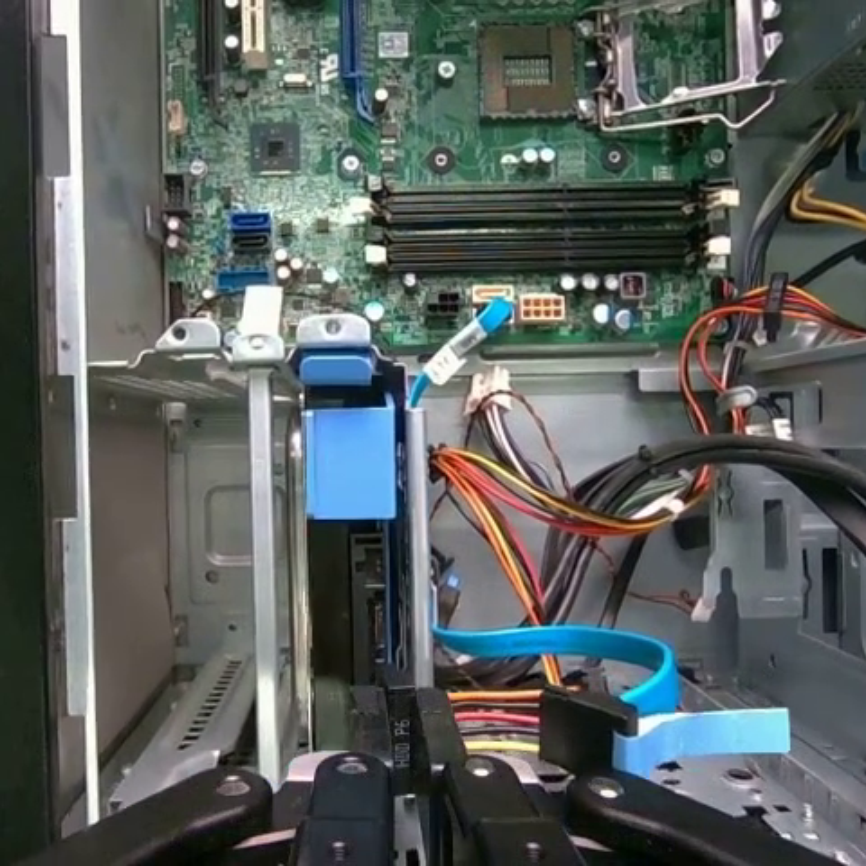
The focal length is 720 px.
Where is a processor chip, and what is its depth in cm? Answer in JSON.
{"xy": [527, 58], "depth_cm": 30.7}
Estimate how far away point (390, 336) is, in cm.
30.9
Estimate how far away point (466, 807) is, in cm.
9.5
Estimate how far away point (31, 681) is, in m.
0.153
